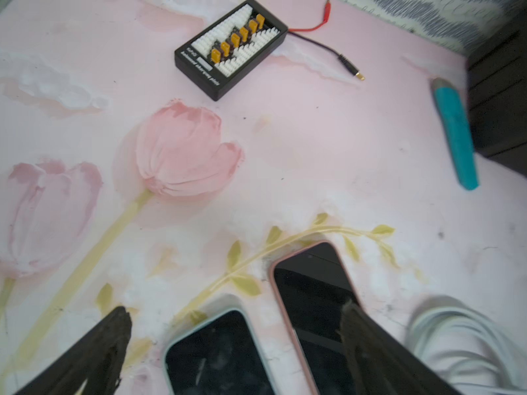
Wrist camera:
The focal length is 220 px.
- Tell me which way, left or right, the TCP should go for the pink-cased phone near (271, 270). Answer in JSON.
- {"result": "right"}
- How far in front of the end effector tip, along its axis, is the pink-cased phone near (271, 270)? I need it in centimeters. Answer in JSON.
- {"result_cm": 9.6}
